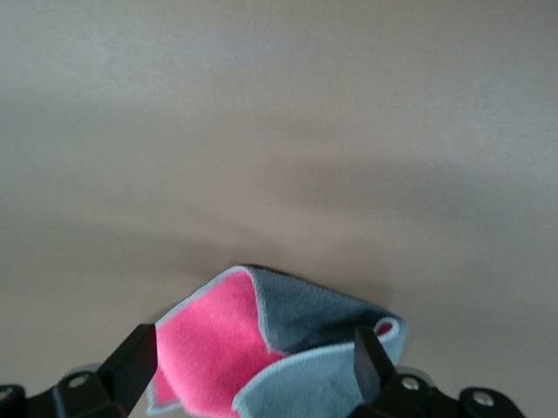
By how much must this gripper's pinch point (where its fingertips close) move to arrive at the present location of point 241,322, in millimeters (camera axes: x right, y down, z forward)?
(-18, 22, 82)

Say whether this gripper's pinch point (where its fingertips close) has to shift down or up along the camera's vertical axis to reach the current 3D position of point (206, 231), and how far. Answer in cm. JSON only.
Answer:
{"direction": "up", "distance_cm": 4.5}

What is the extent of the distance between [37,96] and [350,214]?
0.214m

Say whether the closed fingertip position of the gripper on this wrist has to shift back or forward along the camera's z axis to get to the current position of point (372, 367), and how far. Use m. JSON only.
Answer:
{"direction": "back", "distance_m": 0.045}

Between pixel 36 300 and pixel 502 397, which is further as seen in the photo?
pixel 36 300

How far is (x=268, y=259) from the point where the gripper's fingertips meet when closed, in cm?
7.6

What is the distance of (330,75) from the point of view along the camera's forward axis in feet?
0.668

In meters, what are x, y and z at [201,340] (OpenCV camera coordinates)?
(-0.056, 0.093, 0.239)

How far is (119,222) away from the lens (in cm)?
23.2

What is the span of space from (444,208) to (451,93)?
0.073m

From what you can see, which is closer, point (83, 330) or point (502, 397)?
point (502, 397)

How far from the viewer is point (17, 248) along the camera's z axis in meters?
0.238

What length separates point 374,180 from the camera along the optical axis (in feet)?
0.719

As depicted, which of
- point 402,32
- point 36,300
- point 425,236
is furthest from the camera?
point 36,300

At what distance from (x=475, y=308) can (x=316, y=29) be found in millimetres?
217

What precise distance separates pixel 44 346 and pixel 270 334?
0.585 ft

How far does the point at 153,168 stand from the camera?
221 mm

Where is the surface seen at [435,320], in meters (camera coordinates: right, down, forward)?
(0.112, 0.080, 0.243)

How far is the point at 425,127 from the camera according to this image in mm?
210

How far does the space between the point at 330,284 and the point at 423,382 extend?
0.447ft

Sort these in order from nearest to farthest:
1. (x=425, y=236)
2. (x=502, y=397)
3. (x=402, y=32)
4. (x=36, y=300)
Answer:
(x=502, y=397), (x=402, y=32), (x=425, y=236), (x=36, y=300)

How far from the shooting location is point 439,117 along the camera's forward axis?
0.208 m

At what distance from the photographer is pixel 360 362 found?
13.6 centimetres

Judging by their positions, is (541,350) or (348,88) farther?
(541,350)

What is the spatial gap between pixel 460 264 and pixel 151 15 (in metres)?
0.255

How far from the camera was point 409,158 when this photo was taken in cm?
21.5

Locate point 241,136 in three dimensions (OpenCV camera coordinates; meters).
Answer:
(-0.025, -0.047, 0.214)
